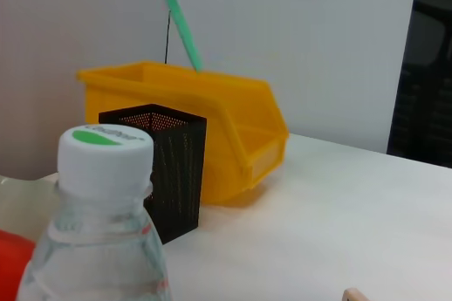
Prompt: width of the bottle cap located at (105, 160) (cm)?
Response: 3 centimetres

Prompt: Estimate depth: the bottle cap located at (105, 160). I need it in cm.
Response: 17 centimetres

